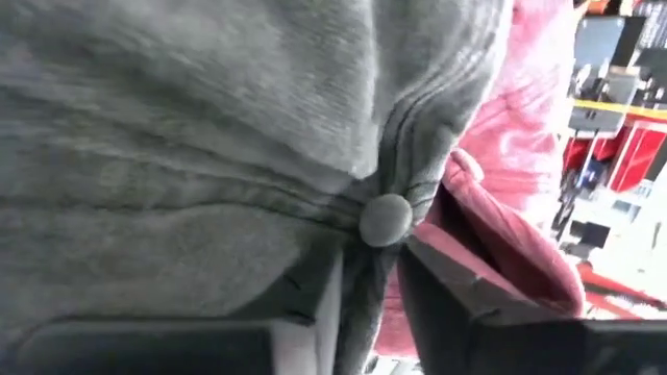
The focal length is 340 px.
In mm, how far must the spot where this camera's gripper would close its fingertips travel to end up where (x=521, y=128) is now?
100

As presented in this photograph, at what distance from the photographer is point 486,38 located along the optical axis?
0.310ft

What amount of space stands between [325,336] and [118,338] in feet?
0.135

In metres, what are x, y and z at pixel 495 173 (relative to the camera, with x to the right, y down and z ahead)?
(0.075, -0.008, 0.158)

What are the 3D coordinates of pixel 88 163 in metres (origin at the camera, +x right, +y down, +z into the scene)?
(-0.058, -0.006, 0.078)

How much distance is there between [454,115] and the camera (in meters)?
0.100

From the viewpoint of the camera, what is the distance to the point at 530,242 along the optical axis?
0.117 meters

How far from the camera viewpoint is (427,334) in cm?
8.0

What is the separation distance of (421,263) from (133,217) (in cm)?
7.3

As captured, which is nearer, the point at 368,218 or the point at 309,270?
the point at 309,270

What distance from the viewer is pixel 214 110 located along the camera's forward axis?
0.081 meters

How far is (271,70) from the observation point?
0.082 metres

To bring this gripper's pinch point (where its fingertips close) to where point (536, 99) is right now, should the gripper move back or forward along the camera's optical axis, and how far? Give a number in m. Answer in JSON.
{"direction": "forward", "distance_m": 0.040}

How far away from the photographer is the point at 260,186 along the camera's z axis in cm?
9.4

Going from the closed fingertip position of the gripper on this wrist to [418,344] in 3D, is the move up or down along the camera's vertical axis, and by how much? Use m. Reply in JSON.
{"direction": "down", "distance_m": 0.021}

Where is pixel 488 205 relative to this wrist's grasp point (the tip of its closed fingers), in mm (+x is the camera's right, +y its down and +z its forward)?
(45, -13, 14)

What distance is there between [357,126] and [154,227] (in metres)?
0.060

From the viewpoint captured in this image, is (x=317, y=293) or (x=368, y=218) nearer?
(x=317, y=293)

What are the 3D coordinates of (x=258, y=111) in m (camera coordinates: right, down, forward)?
(-0.019, -0.019, 0.083)

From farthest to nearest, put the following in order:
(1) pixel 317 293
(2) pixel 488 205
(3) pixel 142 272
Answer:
1. (2) pixel 488 205
2. (3) pixel 142 272
3. (1) pixel 317 293

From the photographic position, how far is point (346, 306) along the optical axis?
104mm

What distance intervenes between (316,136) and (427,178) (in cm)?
3.7

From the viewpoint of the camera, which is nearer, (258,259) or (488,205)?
(258,259)

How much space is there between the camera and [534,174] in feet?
0.529

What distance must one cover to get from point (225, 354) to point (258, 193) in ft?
0.201

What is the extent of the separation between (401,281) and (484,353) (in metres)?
0.044

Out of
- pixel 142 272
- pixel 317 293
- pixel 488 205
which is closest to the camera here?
pixel 317 293
